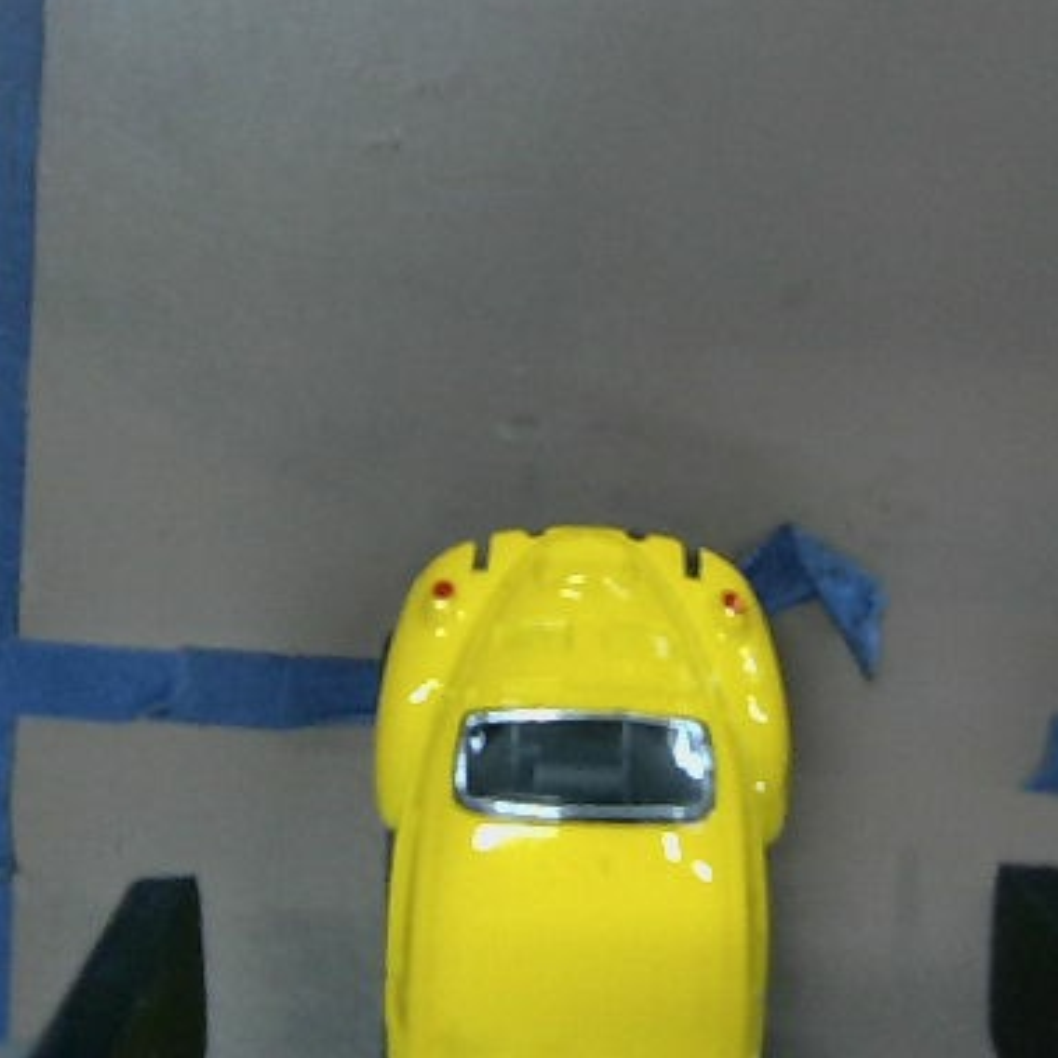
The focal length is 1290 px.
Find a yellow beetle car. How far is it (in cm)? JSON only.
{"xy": [584, 743], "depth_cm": 13.2}
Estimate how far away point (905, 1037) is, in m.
0.165
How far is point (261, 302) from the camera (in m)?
0.164
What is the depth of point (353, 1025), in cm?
17.0
